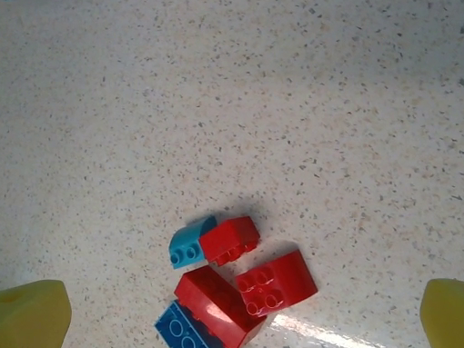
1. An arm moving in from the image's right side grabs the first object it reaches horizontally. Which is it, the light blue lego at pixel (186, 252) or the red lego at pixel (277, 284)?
the red lego
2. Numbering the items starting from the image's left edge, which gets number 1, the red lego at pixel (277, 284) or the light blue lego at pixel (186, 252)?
the light blue lego
